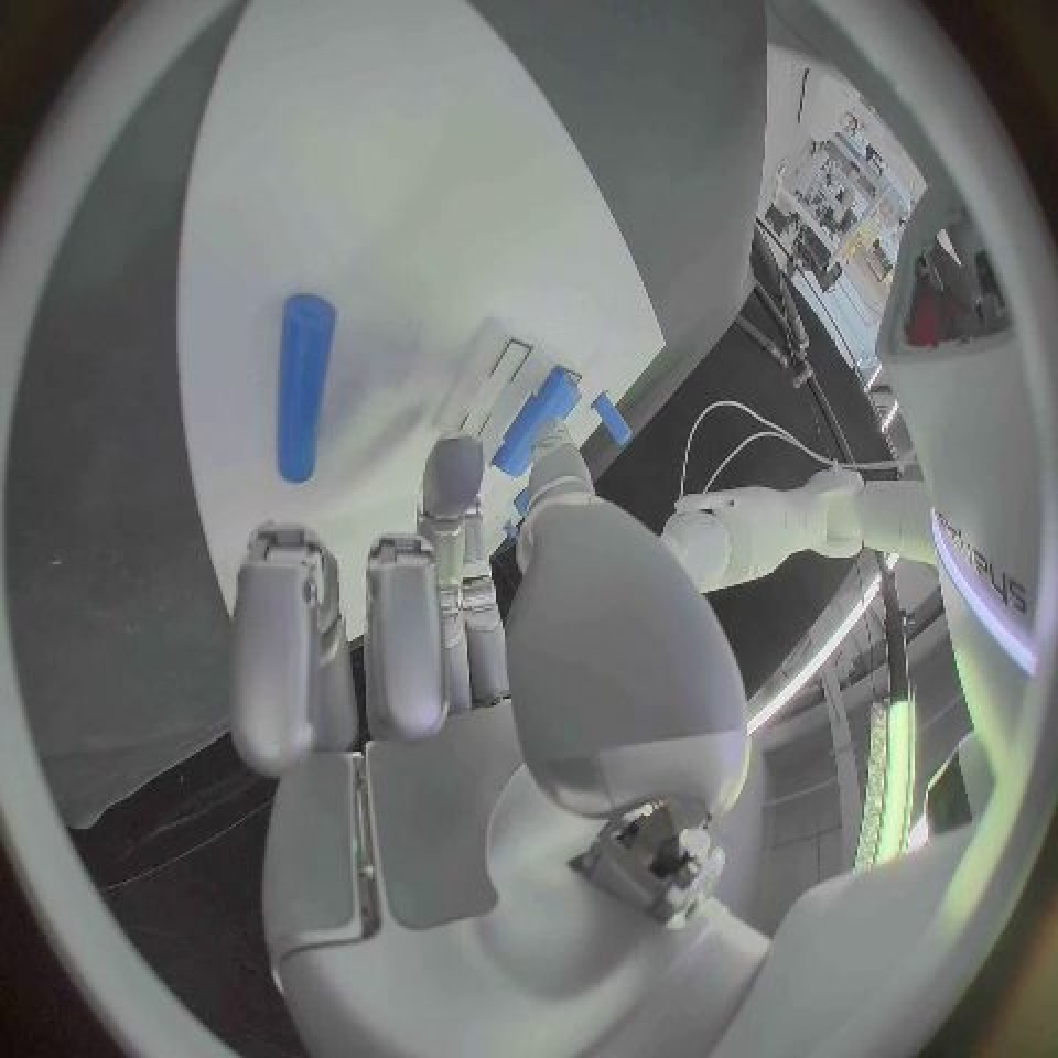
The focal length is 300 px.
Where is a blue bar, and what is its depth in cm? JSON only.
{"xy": [307, 318], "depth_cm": 5.8}
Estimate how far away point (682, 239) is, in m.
0.17
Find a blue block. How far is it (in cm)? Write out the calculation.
Location: (560, 395)
Endpoints: (501, 467), (571, 377)
Size in the image = √((571 − 501)² + (467 − 377)²) = 114 px
True size ≈ 6.3 cm
Distance = focal length × true size ÷ size in the image = 300 × 6.3 ÷ 114 = 16.6 cm
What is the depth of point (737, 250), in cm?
23.3
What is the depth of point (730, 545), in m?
0.36
